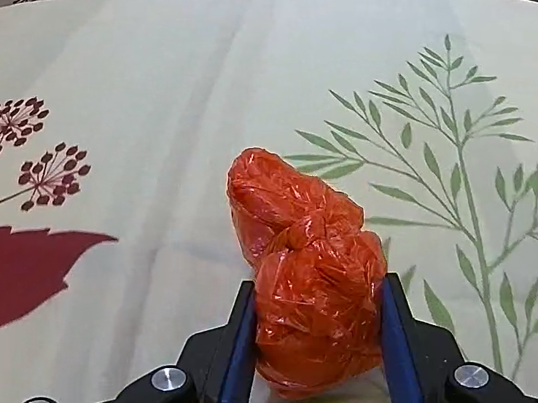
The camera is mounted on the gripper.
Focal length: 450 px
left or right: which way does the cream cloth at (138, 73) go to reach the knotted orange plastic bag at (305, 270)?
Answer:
right
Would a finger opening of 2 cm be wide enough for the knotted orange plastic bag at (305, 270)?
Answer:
no
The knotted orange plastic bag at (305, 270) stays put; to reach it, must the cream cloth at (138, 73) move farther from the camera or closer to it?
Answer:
closer
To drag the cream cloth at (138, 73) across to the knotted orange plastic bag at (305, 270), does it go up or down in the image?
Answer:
down
